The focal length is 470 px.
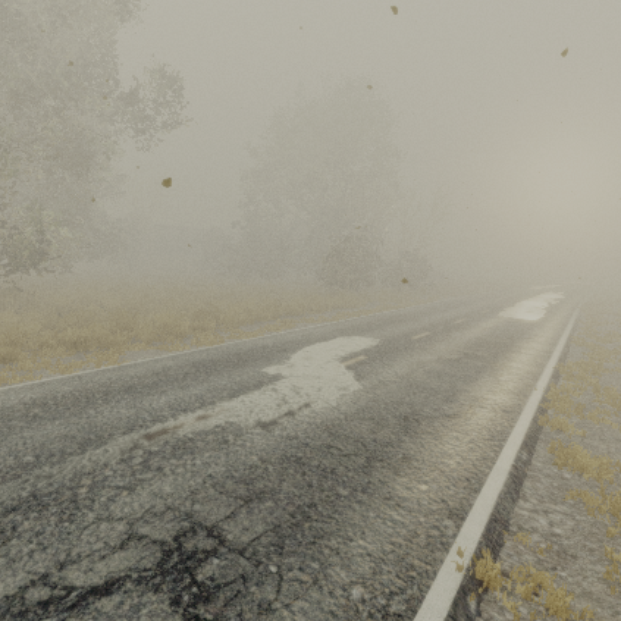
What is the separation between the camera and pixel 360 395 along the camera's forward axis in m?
8.28

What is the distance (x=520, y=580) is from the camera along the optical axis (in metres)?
4.19

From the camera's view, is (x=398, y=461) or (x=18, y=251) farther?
(x=18, y=251)

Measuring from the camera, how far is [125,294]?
74.4ft

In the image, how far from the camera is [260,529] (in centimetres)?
429

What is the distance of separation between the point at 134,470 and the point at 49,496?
835mm

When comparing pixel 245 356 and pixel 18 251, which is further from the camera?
pixel 18 251

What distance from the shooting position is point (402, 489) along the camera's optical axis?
17.3 ft

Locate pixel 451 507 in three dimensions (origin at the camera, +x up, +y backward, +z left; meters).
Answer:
(-1.94, -5.05, -1.40)

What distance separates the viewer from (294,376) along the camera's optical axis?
916 centimetres

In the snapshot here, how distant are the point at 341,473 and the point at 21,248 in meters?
16.0

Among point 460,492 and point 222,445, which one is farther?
point 222,445

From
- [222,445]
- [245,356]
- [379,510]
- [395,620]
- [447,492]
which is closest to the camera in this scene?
[395,620]

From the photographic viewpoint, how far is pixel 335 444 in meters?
6.20

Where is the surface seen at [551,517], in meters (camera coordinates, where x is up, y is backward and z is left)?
(-2.12, -5.32, -2.50)

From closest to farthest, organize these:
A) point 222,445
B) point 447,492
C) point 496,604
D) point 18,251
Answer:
1. point 496,604
2. point 447,492
3. point 222,445
4. point 18,251

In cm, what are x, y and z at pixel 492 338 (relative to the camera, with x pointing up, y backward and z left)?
(-79, -1554, -579)

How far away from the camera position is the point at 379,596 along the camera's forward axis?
3698 millimetres

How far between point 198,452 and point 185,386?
2668mm

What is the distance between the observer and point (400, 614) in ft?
11.7

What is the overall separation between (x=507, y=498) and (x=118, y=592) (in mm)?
4018

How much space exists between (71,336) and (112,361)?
224cm
